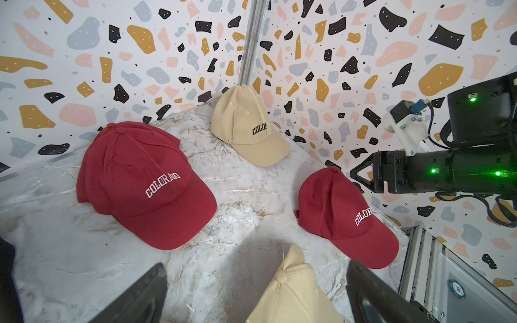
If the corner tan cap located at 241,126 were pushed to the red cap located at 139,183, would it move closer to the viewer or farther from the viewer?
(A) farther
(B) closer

(B) closer

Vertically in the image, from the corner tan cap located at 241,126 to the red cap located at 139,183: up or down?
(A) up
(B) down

(B) down

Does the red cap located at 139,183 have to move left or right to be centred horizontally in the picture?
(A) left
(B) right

(B) right

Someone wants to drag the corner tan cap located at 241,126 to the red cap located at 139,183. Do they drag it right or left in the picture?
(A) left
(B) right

(A) left

